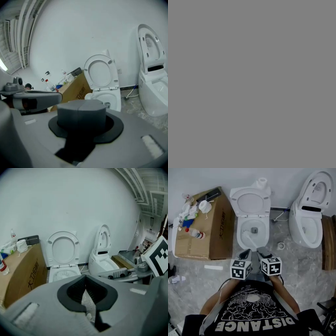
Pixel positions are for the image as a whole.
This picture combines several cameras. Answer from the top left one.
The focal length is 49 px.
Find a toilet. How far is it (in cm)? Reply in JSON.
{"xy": [106, 95], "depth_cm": 60.1}
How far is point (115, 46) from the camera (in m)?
0.497
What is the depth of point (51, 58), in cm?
102.5
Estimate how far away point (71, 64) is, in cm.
93.0
